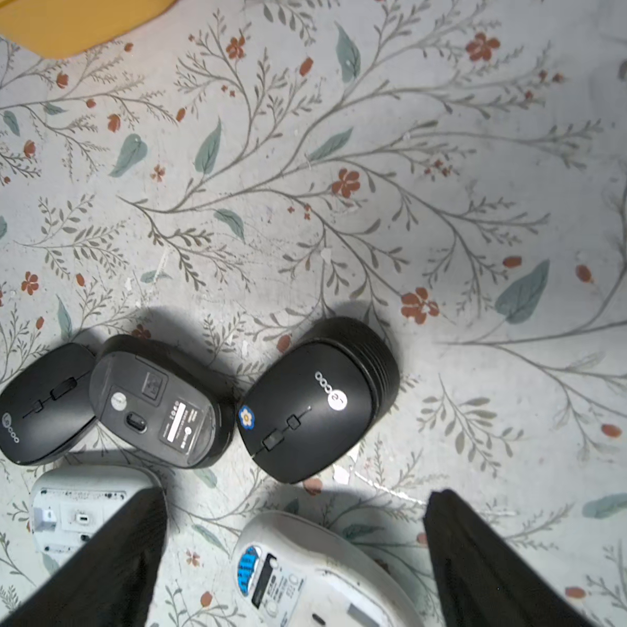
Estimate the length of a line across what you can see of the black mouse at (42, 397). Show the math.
Physical size ~ 5.9 cm
Opposite edges: (22, 371), (76, 441)
Size in the image = sqrt((76 - 22)**2 + (441 - 371)**2) = 88 px
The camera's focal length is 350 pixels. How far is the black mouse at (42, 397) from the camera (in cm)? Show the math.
Distance = focal length * physical size / size in the image = 350 * 5.9 / 88 = 23.5 cm
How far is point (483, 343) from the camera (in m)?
0.187
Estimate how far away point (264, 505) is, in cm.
22.4
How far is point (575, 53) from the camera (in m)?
0.172
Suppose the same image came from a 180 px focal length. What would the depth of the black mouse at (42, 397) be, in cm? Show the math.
Distance = focal length * physical size / size in the image = 180 * 5.9 / 88 = 12.1 cm
